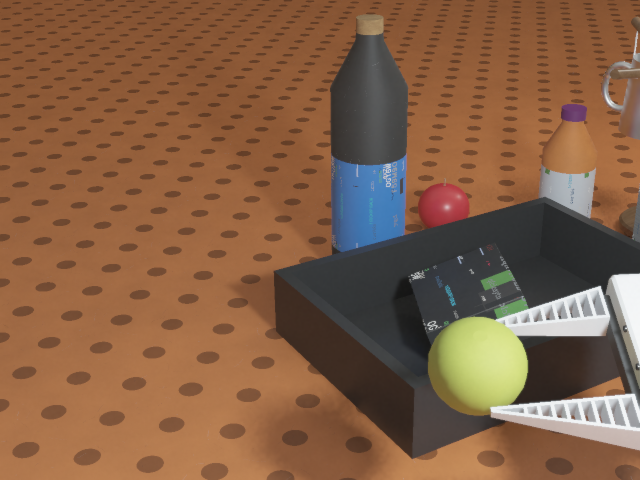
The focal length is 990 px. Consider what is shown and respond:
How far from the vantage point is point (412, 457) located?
883mm

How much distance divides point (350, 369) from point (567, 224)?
0.38 m

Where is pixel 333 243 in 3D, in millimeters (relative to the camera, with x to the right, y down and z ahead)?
(16, 4, 1186)

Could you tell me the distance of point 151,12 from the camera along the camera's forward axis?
2518 millimetres

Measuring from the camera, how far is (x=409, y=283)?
114.4 cm

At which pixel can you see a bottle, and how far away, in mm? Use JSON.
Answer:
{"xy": [368, 142], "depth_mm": 1098}

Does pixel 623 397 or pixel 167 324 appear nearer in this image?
pixel 623 397

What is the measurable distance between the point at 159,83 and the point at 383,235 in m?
0.94

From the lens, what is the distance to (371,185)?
3.675 ft

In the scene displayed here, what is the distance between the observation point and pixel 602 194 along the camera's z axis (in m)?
1.42

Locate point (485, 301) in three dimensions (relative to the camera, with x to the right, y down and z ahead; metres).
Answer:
(0.167, 0.062, 0.996)

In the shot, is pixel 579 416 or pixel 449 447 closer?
pixel 579 416

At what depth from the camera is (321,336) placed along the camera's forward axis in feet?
3.25

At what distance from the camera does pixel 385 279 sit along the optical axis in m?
1.12

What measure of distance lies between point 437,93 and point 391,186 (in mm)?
780

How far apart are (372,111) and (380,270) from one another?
7.01 inches

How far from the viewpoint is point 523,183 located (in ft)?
4.79

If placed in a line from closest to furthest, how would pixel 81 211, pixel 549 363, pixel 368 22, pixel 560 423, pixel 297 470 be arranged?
pixel 560 423 < pixel 297 470 < pixel 549 363 < pixel 368 22 < pixel 81 211
